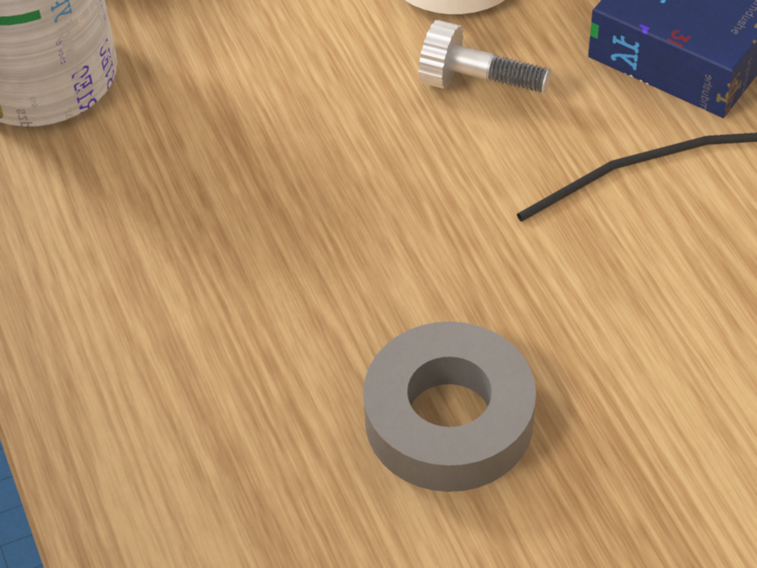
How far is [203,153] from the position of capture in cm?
76.1

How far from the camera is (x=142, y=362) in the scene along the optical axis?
0.694 metres

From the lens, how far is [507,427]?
2.126ft

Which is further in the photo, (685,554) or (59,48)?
(59,48)

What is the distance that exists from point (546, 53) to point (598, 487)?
0.749 feet

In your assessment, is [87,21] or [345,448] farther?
[87,21]

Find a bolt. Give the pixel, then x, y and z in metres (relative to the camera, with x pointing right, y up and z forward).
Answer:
(472, 62), at (0.041, 0.097, 0.764)

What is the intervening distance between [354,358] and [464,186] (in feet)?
0.329

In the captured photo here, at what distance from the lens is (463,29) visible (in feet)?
2.634

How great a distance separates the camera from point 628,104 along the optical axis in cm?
77.1

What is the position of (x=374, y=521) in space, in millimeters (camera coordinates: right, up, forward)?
(-2, -88, 647)

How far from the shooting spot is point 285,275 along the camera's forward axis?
28.29 inches

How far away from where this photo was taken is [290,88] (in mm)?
783

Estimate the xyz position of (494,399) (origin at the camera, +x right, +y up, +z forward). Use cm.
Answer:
(4.4, -4.3, 65.6)

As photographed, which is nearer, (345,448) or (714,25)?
(345,448)

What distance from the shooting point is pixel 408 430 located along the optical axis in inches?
25.53

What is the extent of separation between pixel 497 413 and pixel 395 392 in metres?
0.040
